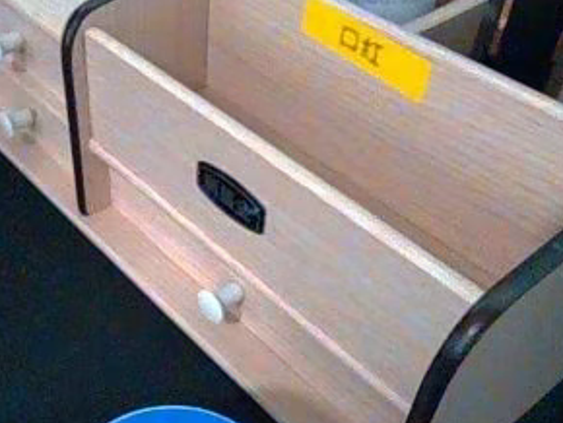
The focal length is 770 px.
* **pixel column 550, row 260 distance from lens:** 18 centimetres.
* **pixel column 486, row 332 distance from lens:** 17 centimetres.
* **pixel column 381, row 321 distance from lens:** 20 centimetres.
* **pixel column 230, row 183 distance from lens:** 23 centimetres.
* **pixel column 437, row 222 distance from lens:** 26 centimetres.
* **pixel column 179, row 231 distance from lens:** 27 centimetres.
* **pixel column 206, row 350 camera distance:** 27 centimetres.
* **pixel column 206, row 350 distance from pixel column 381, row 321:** 8 centimetres.
